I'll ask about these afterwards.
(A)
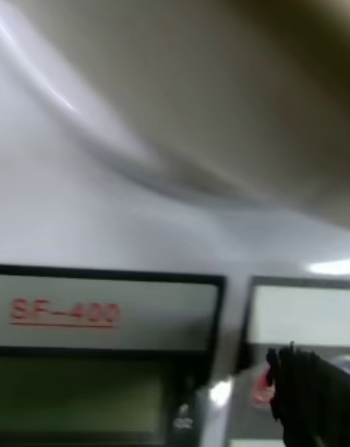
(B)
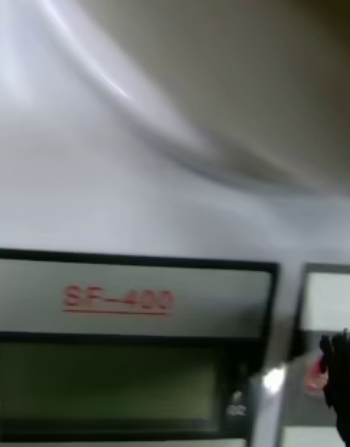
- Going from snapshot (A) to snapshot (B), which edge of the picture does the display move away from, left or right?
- left
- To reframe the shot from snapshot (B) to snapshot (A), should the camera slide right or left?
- right
